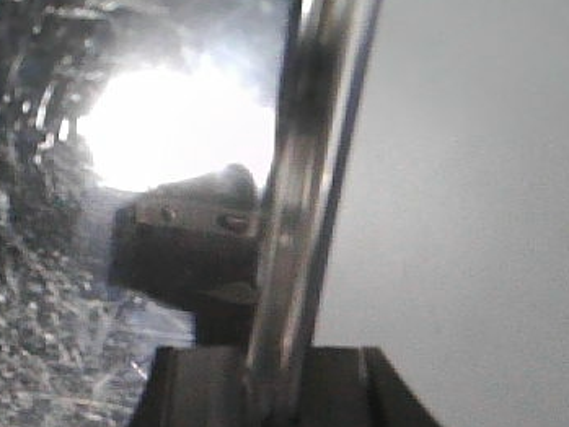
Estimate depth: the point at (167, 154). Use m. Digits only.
0.166
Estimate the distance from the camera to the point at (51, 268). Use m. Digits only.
0.167
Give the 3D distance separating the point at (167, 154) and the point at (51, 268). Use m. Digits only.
0.034
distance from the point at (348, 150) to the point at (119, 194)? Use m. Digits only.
0.071
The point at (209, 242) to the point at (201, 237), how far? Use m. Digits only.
0.002
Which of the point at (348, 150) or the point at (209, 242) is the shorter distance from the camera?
point at (209, 242)
